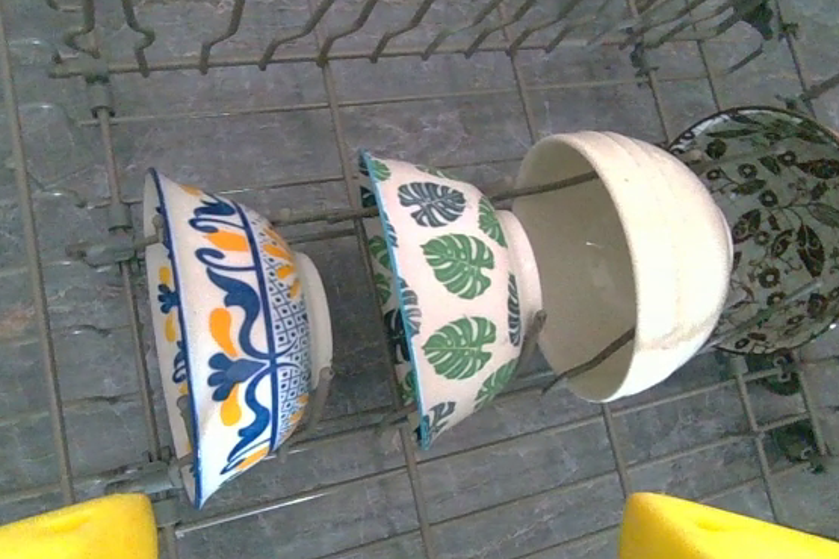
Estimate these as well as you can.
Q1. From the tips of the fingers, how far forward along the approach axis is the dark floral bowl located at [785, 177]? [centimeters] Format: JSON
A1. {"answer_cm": 22.6}

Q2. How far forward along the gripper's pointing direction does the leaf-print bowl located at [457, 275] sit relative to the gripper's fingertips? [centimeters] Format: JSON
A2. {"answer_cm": 10.8}

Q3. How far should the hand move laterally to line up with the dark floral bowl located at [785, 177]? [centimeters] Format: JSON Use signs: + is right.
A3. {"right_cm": 20.2}

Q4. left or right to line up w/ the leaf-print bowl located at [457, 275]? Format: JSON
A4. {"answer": "right"}

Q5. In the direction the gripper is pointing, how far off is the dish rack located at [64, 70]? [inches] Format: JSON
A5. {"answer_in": 8.6}

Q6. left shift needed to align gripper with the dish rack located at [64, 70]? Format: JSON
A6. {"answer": true}

